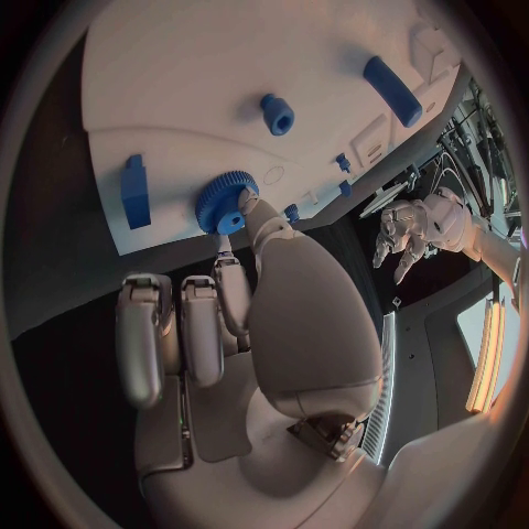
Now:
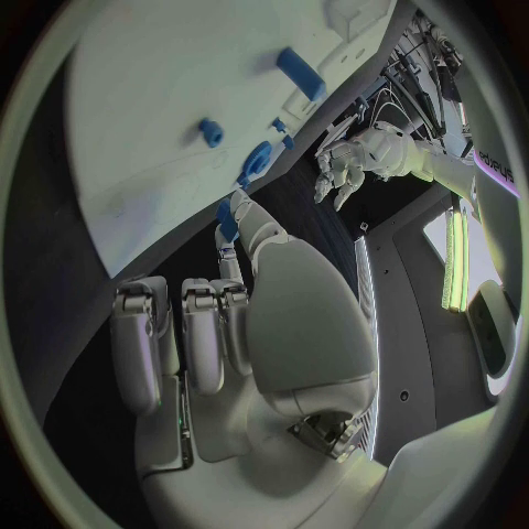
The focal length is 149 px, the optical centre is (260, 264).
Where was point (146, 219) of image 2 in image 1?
[169, 206]
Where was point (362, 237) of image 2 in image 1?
[392, 312]
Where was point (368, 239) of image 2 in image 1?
[399, 316]
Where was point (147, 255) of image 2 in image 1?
[165, 251]
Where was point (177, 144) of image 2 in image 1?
[227, 115]
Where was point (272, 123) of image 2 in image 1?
[336, 159]
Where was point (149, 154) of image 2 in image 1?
[184, 108]
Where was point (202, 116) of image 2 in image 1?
[265, 90]
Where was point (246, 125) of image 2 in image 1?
[312, 141]
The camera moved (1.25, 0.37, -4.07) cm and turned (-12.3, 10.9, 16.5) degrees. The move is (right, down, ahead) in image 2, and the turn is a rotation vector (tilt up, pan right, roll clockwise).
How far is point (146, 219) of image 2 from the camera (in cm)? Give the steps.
In image 1: (169, 206)
Lens distortion: too large to triangulate
Depth by eye ≈ 11.9 cm
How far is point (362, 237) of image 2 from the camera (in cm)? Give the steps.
In image 1: (392, 312)
Lens distortion: too large to triangulate
Depth by eye ≈ 284.6 cm
